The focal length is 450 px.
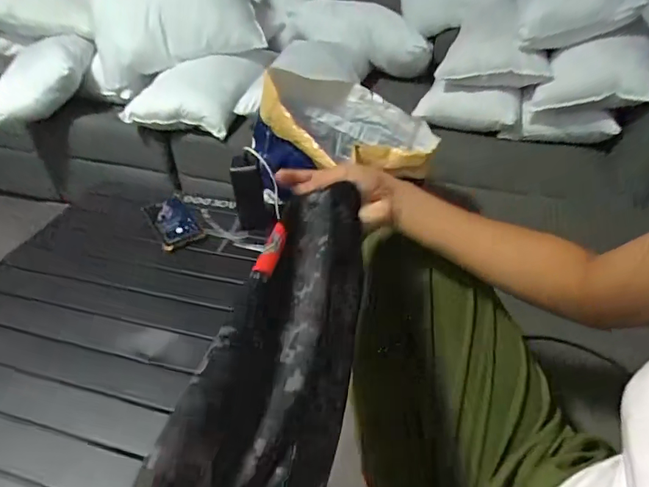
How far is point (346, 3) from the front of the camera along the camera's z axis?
4.304 ft

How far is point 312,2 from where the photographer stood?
53.19 inches

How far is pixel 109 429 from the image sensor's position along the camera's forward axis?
548mm

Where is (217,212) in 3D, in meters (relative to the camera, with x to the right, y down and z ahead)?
(-0.210, -0.060, 0.885)

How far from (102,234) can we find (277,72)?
433mm

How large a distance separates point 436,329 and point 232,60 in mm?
1060

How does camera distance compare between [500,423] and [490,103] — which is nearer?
[500,423]

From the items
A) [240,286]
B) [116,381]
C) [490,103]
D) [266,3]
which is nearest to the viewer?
[116,381]

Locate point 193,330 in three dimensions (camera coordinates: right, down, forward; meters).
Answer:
(-0.195, 0.129, 0.667)

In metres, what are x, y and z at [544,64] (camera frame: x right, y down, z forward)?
(0.514, -0.419, 1.058)

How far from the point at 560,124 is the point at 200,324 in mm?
928

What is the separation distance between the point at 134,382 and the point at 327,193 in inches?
15.58

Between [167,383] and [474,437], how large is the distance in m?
0.385

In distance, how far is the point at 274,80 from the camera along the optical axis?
851mm

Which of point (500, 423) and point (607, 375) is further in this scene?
point (607, 375)

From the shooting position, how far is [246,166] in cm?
78.3

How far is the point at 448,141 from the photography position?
1.142 m

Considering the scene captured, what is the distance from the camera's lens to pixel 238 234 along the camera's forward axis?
833 millimetres

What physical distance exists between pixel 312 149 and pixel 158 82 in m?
0.740

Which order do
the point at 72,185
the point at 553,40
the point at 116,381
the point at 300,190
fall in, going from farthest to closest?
1. the point at 72,185
2. the point at 553,40
3. the point at 116,381
4. the point at 300,190

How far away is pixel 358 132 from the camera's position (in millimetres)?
920

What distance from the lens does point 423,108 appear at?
118.6cm

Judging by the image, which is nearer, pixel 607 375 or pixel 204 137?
pixel 607 375
